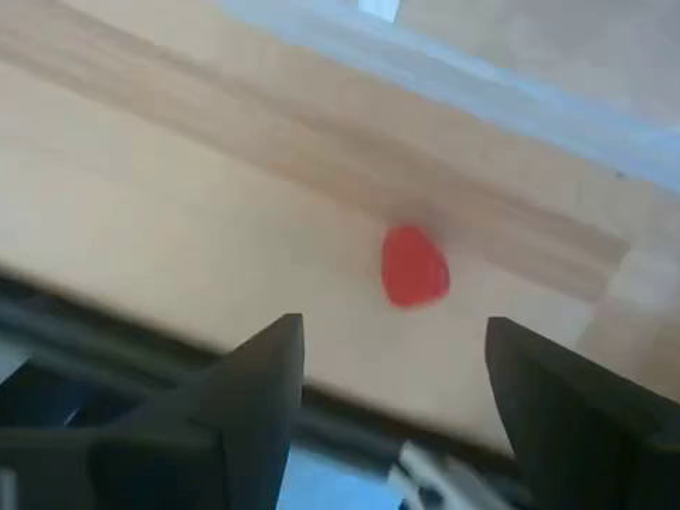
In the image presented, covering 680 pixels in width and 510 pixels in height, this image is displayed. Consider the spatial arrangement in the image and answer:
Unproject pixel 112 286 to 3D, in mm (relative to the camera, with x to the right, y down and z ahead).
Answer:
(-85, 12, 174)

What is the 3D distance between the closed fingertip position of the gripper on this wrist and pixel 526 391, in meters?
0.033

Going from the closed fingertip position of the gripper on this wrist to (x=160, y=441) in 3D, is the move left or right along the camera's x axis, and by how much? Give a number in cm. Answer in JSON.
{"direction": "left", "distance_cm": 3.2}

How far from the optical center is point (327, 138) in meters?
0.155

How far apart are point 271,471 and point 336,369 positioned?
0.101m

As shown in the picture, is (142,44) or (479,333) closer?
(142,44)

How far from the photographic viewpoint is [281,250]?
16.7cm

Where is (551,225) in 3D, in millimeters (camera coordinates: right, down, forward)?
(75, -10, 160)

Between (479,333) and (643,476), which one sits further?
(479,333)

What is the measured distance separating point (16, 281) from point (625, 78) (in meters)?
0.227

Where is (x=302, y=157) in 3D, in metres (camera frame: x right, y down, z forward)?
(-0.013, -0.033, 0.158)

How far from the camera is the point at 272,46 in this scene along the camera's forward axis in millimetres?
149

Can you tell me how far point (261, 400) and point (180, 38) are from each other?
0.127m

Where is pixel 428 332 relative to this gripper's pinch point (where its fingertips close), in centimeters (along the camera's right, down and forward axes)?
(1.9, 1.1, 6.4)

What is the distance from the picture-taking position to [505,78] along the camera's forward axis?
0.147 metres

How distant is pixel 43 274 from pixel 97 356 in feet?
0.119

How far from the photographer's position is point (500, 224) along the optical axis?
0.160 metres

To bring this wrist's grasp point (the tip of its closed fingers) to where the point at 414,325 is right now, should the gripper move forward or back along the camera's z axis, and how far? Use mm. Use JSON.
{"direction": "forward", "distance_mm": 64}

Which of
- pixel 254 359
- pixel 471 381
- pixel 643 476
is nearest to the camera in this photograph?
pixel 643 476

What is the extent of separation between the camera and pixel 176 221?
6.54 inches

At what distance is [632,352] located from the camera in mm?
171

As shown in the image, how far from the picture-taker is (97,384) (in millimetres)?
175

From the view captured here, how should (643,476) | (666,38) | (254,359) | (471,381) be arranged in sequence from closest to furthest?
(643,476) < (254,359) < (666,38) < (471,381)

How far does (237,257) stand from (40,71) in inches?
3.46

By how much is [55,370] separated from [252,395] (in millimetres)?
143

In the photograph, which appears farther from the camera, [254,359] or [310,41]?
[310,41]

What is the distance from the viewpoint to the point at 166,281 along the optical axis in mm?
172
